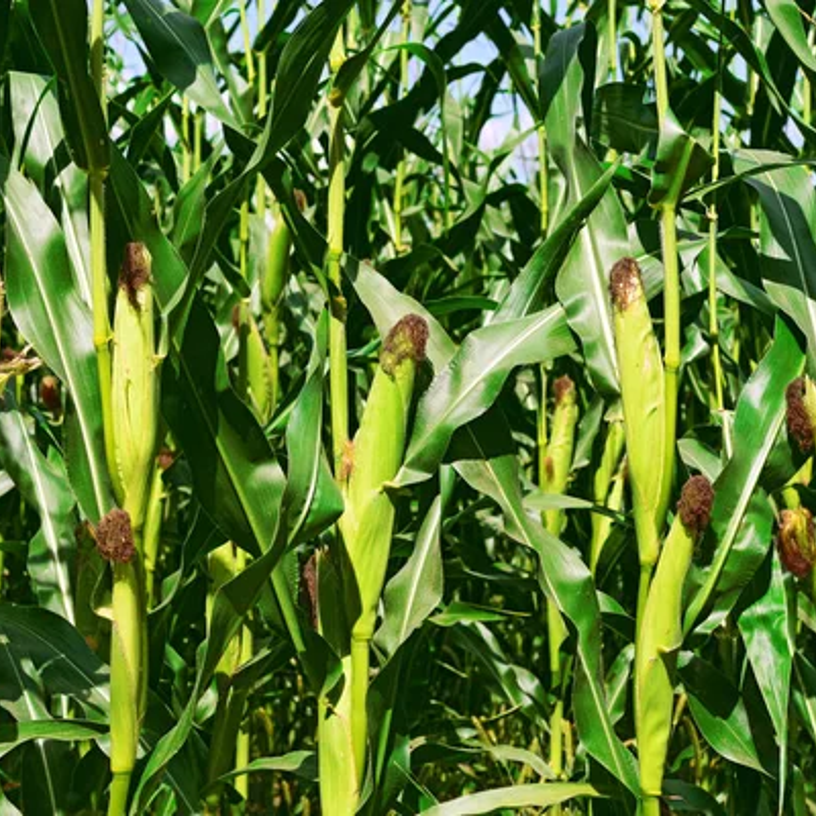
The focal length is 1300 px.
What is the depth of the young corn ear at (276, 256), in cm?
273.0
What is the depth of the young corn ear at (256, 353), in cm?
292.0
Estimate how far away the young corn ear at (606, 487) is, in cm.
319.5
